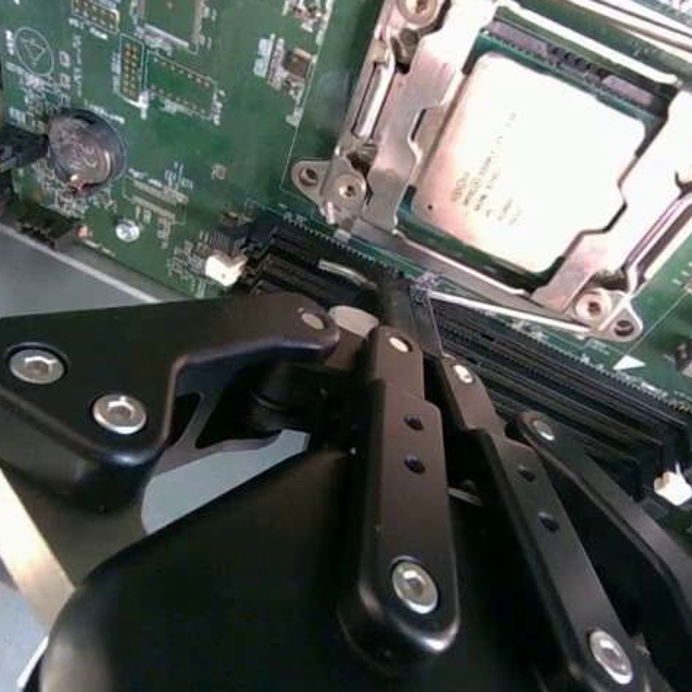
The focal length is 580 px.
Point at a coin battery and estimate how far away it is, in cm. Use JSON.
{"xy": [82, 146], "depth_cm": 16.6}
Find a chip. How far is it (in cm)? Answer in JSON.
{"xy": [548, 159], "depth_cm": 12.7}
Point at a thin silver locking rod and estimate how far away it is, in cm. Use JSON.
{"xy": [503, 309], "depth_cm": 15.8}
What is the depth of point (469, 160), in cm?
13.2
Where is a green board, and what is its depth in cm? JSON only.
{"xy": [178, 80], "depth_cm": 15.1}
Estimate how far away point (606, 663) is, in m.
0.063
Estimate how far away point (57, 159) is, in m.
0.172
